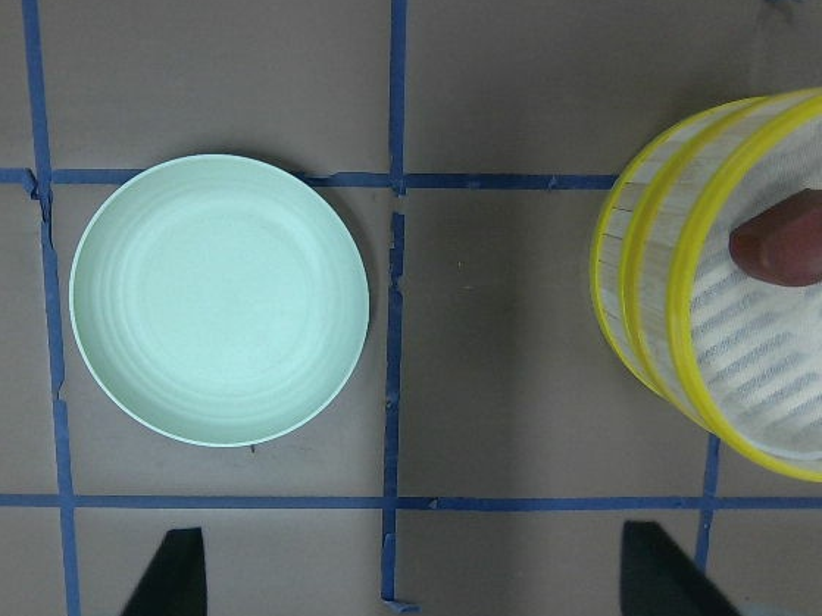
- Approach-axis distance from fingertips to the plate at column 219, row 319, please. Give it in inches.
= 12.9
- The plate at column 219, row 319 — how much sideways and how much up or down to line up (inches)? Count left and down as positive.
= (+4.4, -0.2)
